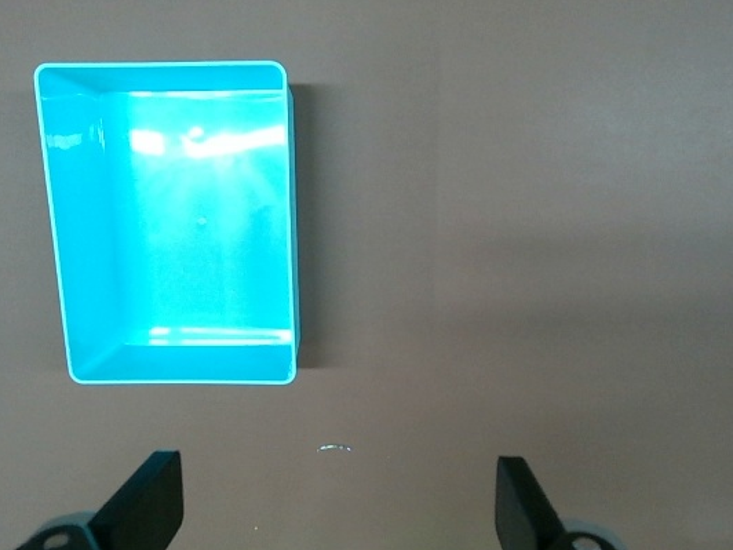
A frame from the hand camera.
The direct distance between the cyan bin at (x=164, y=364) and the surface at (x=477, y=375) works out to 37 cm.
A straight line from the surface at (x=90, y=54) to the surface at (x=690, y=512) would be 93 cm long.
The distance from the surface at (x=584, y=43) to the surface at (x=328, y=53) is 28 cm.
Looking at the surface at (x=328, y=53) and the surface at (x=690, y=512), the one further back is the surface at (x=690, y=512).
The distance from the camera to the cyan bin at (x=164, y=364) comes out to 60 cm.
